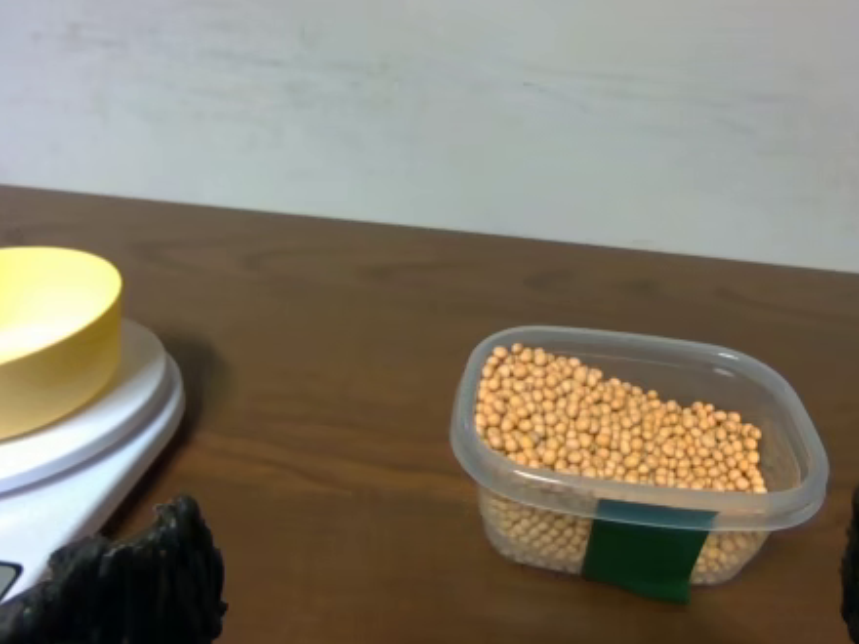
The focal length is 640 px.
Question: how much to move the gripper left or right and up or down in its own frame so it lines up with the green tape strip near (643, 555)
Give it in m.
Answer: right 0.05 meters; down 0.13 meters

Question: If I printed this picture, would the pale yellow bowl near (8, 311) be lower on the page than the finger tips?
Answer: no

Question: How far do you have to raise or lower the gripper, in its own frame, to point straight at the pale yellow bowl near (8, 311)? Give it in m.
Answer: down 0.05 meters

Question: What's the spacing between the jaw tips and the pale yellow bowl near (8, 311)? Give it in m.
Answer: 0.36 meters

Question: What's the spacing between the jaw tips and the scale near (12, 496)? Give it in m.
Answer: 0.28 meters

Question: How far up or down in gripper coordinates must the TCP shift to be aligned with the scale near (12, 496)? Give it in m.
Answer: down 0.10 meters

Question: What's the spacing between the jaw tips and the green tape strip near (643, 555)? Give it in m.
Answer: 0.19 meters

